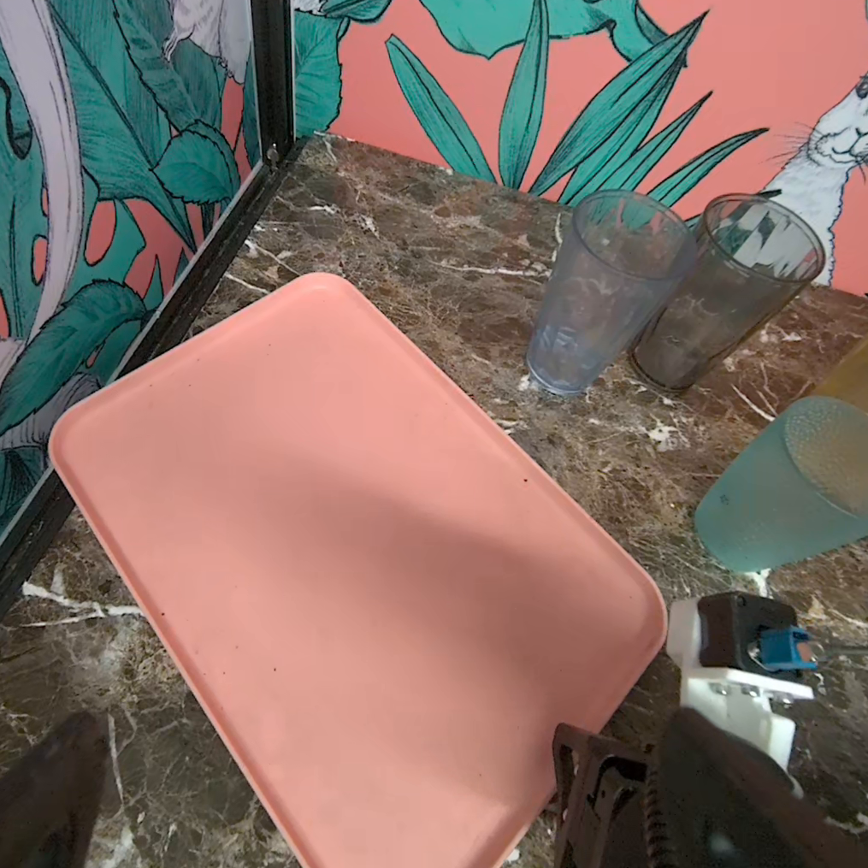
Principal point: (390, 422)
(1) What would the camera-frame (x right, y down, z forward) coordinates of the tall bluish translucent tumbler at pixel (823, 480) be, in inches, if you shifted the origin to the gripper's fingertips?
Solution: [10.2, -0.5, 9.3]
